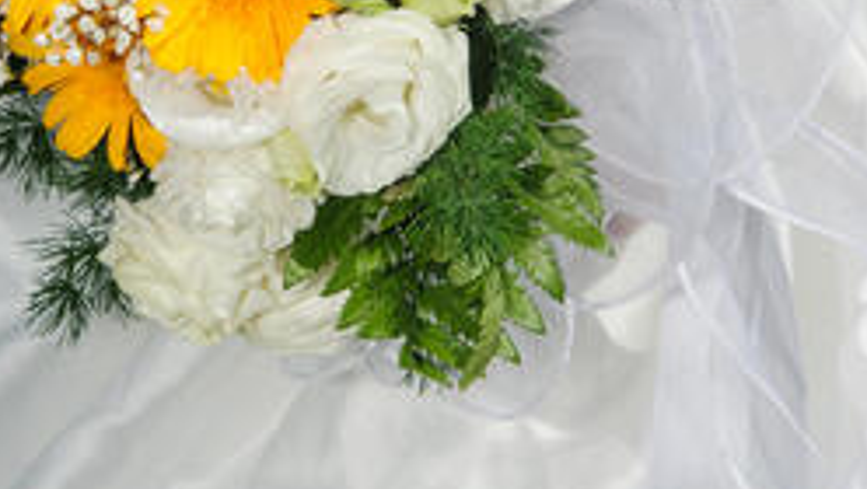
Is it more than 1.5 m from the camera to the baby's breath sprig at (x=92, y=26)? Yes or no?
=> no
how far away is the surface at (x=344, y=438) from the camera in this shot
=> 0.90 m
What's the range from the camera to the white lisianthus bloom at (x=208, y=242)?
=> 0.75 m
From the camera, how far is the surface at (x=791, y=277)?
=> 0.89 m
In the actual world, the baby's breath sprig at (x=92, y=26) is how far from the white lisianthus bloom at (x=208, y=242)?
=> 0.09 m
